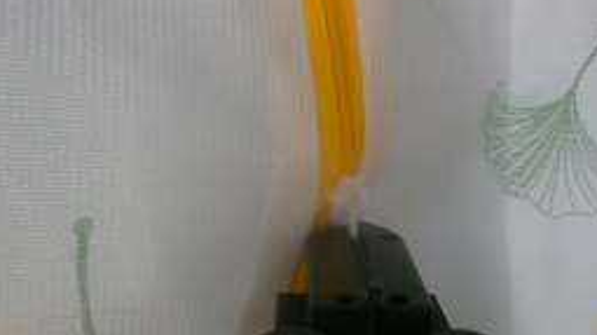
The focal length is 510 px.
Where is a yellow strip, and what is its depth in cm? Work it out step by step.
Position in the image: (335, 113)
Endpoints: (316, 93), (362, 90)
Apparent span = √((362 - 316)² + (93 - 90)²) = 46 px
Real span ≈ 1.1 cm
Distance from the camera = focal length · real span / apparent span = 510 · 1.1 / 46 = 12.2 cm
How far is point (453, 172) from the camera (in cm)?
15.2
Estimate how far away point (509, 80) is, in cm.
15.2
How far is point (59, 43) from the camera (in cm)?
12.5
